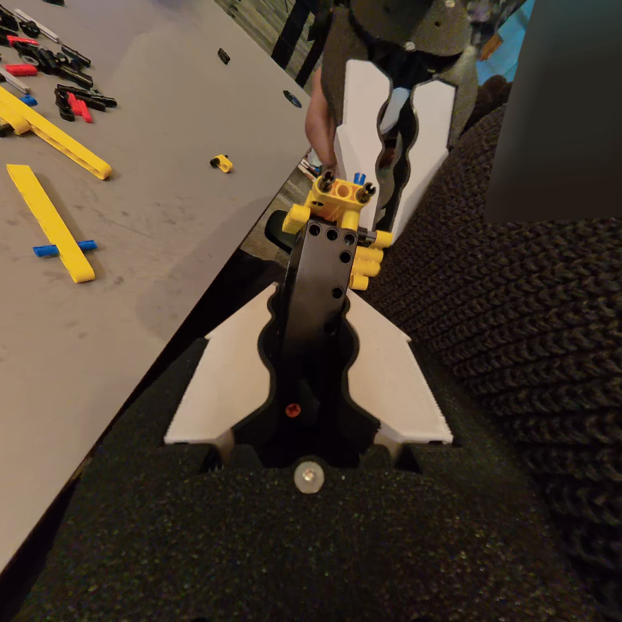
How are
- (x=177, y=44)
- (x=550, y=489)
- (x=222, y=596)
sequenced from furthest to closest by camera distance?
(x=177, y=44) → (x=550, y=489) → (x=222, y=596)

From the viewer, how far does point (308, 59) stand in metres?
2.02

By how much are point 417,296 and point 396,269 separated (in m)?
0.02

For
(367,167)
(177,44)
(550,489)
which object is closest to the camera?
(550,489)

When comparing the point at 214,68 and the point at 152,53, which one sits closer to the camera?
the point at 152,53

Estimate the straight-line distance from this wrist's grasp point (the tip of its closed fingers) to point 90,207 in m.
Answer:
0.14

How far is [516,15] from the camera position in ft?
13.53

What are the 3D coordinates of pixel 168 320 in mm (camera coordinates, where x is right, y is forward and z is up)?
(-82, 150, -6)

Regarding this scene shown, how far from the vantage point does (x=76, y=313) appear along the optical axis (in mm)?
127

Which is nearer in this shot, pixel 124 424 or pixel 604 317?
pixel 124 424

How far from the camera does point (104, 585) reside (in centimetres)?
3.9

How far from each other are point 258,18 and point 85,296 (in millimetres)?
4138

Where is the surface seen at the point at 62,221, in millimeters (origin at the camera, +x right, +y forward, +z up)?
(-128, 135, 46)

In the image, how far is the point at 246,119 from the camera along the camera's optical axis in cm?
30.3

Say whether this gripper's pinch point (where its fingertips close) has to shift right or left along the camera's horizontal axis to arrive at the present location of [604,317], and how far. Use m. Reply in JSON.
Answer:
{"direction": "right", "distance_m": 0.099}

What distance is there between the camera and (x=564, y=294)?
99mm

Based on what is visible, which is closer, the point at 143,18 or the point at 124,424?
the point at 124,424

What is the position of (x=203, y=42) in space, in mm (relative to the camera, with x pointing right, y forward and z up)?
(-134, 324, 333)

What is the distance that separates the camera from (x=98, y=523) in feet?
0.16

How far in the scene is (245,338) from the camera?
0.09 m

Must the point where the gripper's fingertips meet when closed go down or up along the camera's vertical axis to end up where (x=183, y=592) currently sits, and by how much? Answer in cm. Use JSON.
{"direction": "down", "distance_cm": 5.6}

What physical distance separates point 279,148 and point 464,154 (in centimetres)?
23.3

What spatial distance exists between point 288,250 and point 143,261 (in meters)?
0.22

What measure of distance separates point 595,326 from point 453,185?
10.4cm

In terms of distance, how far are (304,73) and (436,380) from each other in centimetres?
279.4

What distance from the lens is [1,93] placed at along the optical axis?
0.468 feet

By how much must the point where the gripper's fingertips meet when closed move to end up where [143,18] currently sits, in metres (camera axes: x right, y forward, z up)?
(-0.175, 0.120, 0.291)
